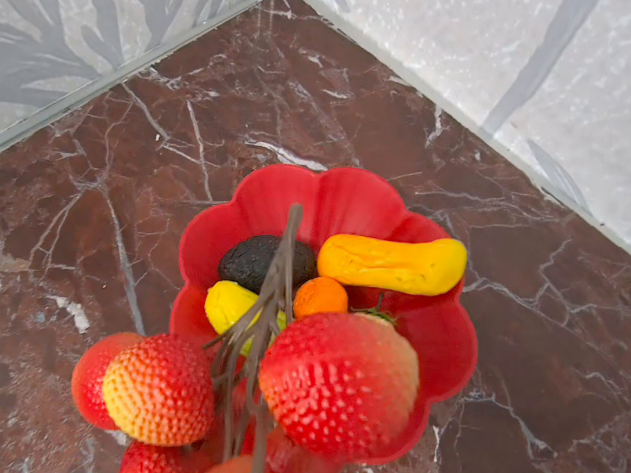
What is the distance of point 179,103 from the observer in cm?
47.8

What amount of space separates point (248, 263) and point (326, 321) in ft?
0.813

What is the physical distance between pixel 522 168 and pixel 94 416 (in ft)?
1.685

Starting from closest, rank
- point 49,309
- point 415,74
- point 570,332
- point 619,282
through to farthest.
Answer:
point 49,309
point 570,332
point 619,282
point 415,74

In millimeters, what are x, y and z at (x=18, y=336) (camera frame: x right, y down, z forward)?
(-278, 87, 313)

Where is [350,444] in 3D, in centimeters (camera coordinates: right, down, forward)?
(0.8, 4.6, 9.2)

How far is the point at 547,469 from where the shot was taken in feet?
1.175

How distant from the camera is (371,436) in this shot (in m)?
0.092

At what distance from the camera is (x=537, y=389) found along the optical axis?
15.37 inches

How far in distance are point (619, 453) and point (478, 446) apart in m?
0.117

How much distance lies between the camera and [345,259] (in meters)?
0.366

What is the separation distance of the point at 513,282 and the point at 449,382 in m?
0.157

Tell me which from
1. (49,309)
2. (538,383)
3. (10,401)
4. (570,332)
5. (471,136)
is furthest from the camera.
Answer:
(471,136)

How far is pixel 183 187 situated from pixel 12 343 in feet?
0.740

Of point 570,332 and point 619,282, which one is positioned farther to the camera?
point 619,282

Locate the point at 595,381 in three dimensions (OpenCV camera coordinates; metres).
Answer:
(0.244, 0.126, 0.404)

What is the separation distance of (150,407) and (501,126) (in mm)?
529

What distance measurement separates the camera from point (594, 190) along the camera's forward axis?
50.9cm

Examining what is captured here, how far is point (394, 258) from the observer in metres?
0.357

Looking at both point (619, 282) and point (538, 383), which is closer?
point (538, 383)

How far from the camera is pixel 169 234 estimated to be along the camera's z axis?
39.2 cm

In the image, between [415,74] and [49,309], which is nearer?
[49,309]

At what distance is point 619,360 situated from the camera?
16.50 inches
